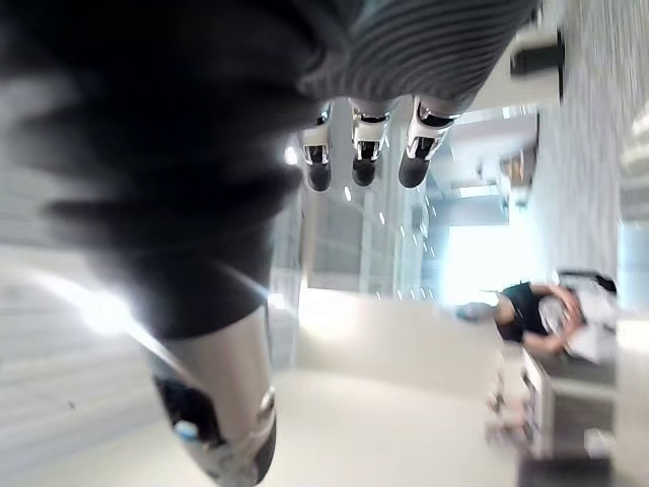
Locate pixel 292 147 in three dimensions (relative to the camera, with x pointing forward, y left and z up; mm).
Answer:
(88, 7, 31)

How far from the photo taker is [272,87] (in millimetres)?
59

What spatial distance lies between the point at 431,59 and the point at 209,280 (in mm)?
81

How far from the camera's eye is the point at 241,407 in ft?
0.292

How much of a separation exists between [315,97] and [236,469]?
4.48 inches

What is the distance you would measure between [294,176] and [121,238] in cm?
3.9

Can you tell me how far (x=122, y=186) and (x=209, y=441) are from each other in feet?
0.255

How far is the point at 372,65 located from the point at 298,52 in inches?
1.22

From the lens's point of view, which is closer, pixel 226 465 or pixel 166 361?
pixel 166 361

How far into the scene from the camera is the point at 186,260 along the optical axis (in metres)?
0.061

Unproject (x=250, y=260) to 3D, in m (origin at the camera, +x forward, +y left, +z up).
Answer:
(0.071, 0.016, -0.001)

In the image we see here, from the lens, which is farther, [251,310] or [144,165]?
[251,310]

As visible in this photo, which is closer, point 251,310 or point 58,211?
point 58,211

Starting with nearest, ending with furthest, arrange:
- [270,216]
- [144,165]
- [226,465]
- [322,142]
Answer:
[144,165] → [270,216] → [226,465] → [322,142]

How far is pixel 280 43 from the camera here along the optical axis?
5.6 centimetres

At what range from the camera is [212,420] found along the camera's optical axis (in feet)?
0.285

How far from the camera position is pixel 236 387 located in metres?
0.085

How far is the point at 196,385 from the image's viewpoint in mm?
79

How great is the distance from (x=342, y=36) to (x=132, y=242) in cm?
6.3

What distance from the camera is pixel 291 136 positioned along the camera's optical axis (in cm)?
7.1

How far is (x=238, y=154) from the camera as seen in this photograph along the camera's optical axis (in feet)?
0.192

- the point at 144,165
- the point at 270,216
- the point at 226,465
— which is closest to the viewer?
the point at 144,165

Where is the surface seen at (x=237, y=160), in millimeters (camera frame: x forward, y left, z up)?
(59, 15, 18)
